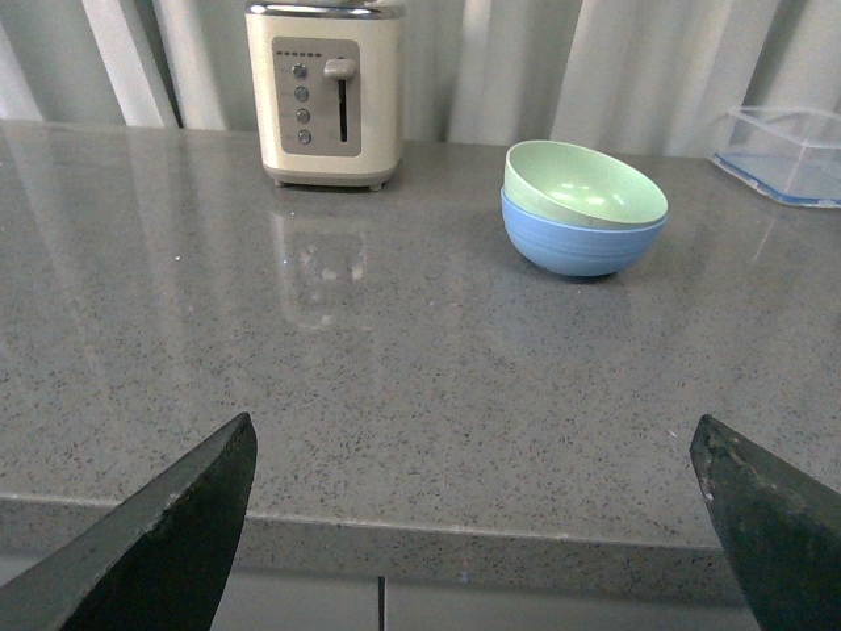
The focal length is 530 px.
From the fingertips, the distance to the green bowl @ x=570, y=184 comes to 42.9 cm.
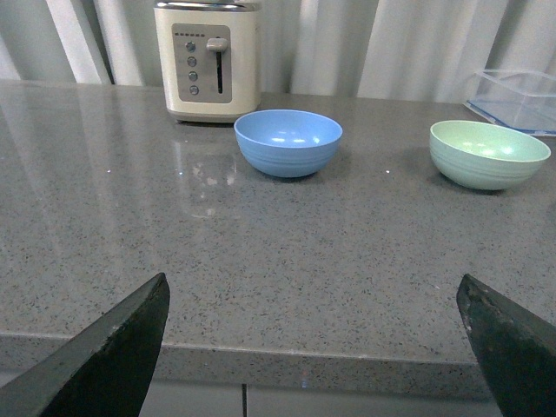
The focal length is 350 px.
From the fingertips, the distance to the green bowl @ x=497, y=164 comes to 36.2 cm.
